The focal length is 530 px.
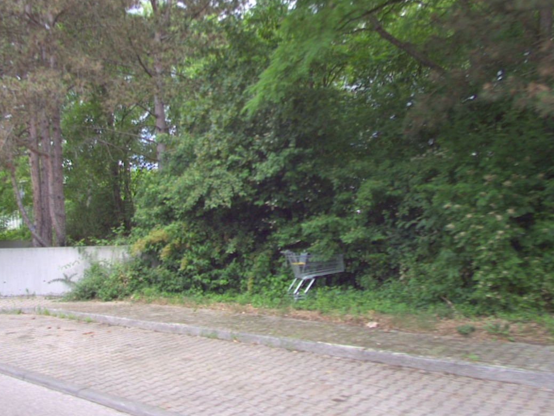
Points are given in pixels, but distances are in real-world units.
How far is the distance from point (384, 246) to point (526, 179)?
2672 mm

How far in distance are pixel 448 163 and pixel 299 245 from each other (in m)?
3.33

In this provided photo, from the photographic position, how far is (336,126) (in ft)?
32.1

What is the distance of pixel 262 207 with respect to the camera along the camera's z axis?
10.7m

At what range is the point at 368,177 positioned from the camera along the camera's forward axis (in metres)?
9.23

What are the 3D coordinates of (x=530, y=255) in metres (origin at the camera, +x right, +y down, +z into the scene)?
(3.35, 0.64, 7.53)

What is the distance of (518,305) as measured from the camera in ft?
24.2

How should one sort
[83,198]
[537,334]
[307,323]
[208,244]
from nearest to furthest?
[537,334] < [307,323] < [208,244] < [83,198]

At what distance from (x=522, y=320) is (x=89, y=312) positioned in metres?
6.85

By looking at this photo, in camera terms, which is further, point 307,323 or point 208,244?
point 208,244

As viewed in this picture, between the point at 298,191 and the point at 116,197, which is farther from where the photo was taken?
the point at 116,197

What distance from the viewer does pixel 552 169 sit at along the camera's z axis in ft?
25.3

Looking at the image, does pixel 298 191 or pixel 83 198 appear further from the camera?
pixel 83 198

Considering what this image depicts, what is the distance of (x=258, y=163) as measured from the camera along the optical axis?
31.2 feet

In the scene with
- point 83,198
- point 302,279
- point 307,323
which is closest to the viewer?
point 307,323

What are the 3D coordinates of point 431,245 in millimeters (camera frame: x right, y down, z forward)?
(2434, 593, 8796)

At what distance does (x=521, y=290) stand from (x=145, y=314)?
5.76m

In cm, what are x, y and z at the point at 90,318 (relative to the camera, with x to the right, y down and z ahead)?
(-326, 187, 889)

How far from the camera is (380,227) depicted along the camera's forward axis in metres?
9.40

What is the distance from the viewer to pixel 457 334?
22.9ft

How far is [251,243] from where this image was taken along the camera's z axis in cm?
1049

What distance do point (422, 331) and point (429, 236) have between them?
7.01ft

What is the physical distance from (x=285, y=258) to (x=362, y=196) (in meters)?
2.34
